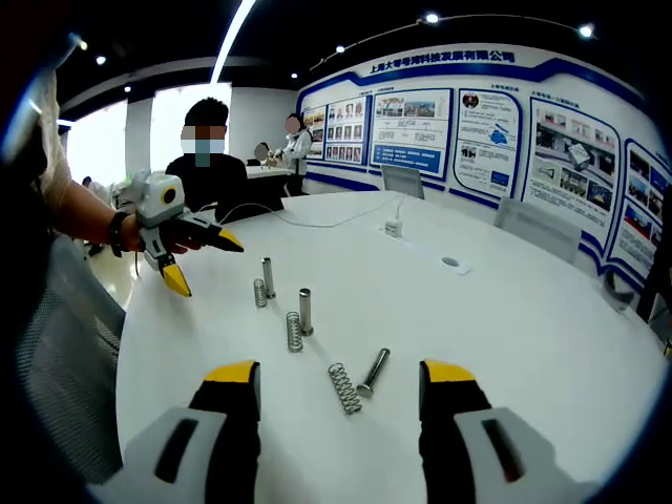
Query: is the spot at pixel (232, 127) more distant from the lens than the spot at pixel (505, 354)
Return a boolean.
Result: True
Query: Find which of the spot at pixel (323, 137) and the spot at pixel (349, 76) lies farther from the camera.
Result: The spot at pixel (323, 137)
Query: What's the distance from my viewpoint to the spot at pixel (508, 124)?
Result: 1.24 m
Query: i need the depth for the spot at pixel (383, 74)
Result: 2.13 m
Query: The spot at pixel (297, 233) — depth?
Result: 0.52 m
